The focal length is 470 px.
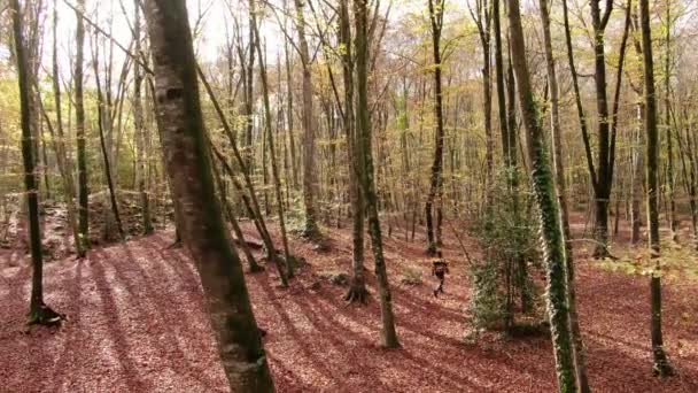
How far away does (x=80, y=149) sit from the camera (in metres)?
15.8

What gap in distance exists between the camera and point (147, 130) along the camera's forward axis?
2023 centimetres

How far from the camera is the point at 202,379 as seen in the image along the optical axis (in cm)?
730

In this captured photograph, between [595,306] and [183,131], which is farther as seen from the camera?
[595,306]

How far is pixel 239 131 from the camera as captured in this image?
19.3m

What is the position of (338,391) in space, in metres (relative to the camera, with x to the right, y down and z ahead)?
(-0.16, 2.92, 7.05)

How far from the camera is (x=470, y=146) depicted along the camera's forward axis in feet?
111

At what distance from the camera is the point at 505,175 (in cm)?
850

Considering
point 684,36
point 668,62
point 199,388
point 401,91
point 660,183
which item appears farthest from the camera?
point 401,91

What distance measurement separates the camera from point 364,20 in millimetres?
7836

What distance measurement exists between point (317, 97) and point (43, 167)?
14.2m

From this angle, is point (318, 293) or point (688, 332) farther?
point (318, 293)

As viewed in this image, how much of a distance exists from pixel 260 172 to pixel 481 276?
72.6ft

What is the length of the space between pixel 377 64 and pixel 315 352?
590 inches

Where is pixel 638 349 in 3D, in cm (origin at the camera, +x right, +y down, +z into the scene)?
(510, 270, 826)

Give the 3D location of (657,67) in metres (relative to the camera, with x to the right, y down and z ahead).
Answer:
(9.31, -3.90, 14.16)

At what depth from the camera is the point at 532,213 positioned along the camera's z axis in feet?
28.0

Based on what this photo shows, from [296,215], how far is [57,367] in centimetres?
970

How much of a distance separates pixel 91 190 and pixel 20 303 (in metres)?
16.9

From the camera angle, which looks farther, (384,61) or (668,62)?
(384,61)

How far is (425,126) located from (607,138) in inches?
265

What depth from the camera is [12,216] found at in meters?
19.4

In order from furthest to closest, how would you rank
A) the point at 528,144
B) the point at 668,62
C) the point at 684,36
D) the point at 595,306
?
the point at 684,36, the point at 668,62, the point at 595,306, the point at 528,144
